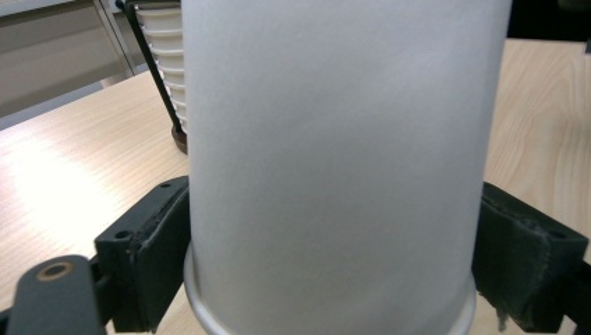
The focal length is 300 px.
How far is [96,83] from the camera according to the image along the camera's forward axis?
1.485 metres

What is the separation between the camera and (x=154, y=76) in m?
0.254

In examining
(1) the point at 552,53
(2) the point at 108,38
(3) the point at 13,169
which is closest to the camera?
(3) the point at 13,169

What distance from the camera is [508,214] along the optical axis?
0.219 feet

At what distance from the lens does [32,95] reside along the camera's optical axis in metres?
1.313

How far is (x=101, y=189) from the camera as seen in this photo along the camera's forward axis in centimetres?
25.4

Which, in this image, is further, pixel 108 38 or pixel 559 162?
pixel 108 38

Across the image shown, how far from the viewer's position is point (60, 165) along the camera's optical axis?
294 mm

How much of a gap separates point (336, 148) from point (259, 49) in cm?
1.9

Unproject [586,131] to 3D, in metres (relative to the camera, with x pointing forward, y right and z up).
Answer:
(0.241, 0.233, 0.029)

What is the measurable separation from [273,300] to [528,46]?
48.8cm

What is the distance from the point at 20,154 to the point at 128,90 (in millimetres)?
160

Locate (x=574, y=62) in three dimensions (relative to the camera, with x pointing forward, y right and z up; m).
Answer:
(0.341, 0.317, 0.120)

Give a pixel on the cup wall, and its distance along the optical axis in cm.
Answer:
(335, 173), 4.9 cm

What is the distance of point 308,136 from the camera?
4.8cm

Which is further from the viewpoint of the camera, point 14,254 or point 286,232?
point 14,254

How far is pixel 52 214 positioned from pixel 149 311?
0.760ft

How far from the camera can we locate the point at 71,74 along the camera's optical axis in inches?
54.68
